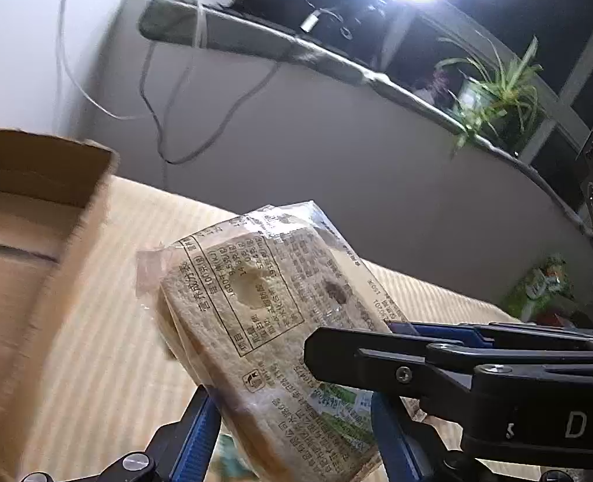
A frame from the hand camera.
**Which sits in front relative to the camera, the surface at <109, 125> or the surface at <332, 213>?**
the surface at <109, 125>

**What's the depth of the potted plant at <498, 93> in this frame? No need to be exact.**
64 centimetres

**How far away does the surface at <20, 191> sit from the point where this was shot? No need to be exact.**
26 centimetres

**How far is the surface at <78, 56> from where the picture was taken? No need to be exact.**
43 centimetres

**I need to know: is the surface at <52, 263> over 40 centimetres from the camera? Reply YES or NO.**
NO

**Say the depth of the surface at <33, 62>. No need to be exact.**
32 centimetres

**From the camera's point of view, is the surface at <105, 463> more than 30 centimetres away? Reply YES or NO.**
NO

